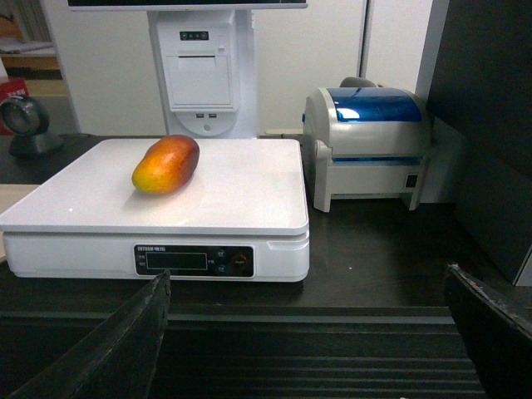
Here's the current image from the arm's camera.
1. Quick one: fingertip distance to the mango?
13 inches
